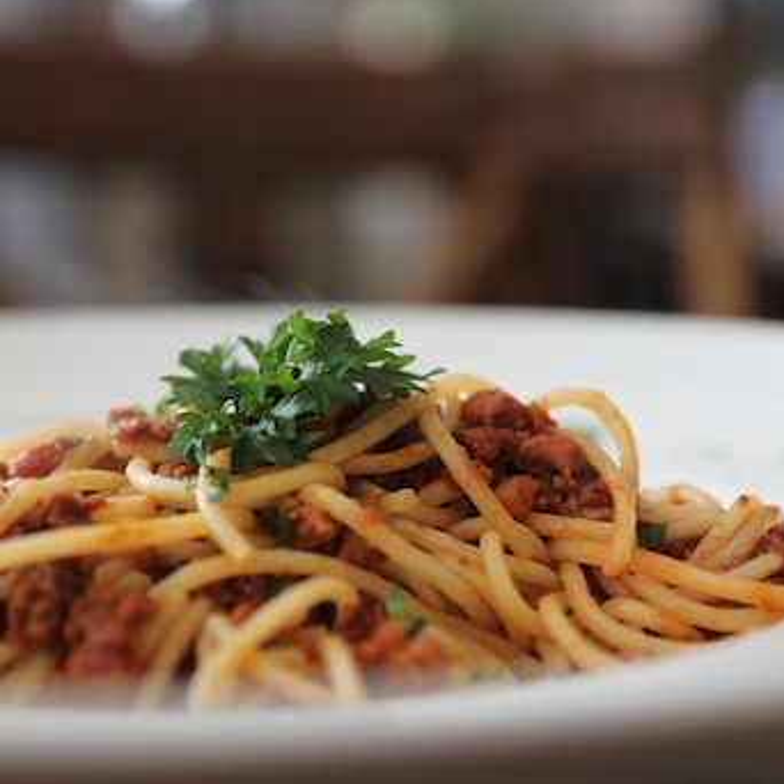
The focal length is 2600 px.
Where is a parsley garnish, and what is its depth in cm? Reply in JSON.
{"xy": [278, 393], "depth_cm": 42.8}
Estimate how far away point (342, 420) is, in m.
0.437
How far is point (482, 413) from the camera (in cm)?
44.6
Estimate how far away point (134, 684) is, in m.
0.372
